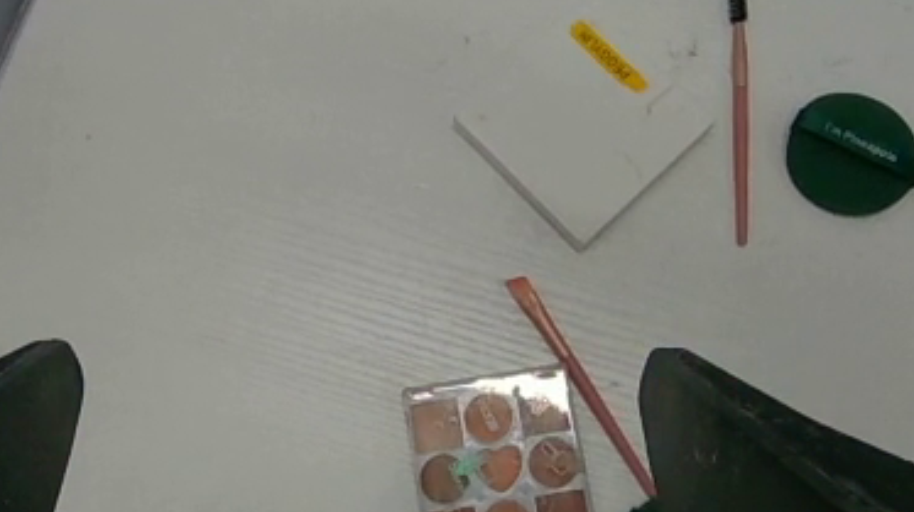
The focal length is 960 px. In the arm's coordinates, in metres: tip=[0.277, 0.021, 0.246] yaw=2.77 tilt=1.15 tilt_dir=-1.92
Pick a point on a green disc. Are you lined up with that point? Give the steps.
Green disc: at (853, 160)
Spot straight below the gripper: (412, 454)
Gap right in the image ≈ 0.177 m
Gap up in the image ≈ 0.114 m
Image right, in the arm's axes = (cos(yaw), sin(yaw)) = (cos(2.77), sin(2.77)) = (-0.932, 0.363)
Image up, in the arm's axes = (-sin(yaw), cos(yaw)) = (-0.363, -0.932)
Move = gap right × image right + gap up × image up = 0.177 × (-0.932, 0.363) + 0.114 × (-0.363, -0.932) = (-0.206, -0.042) m
New position = tip + move = (0.277, 0.021) + (-0.206, -0.042) = (0.071, -0.021) m
Length of the move = √((-0.206)² + (-0.042)²) = 0.210 m
Lined up (within 0.02 m)? 0.210 ≥ 0.02, so no
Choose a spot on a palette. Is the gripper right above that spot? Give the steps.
Palette: at (493, 437)
Spot straight below the gripper: (412, 454)
Gap right in the image ≈ 0.031 m
Gap up in the image ≈ 0.007 m
Image right, in the arm's axes = (cos(yaw), sin(yaw)) = (cos(2.77), sin(2.77)) = (-0.932, 0.363)
Image up, in the arm's axes = (-sin(yaw), cos(yaw)) = (-0.363, -0.932)
Move = gap right × image right + gap up × image up = 0.031 × (-0.932, 0.363) + 0.007 × (-0.363, -0.932) = (-0.031, 0.005) m
New position = tip + move = (0.277, 0.021) + (-0.031, 0.005) = (0.246, 0.026) m
Length of the move = √((-0.031)² + 0.005²) = 0.031 m
Lined up (within 0.02 m)? 0.031 ≥ 0.02, so no
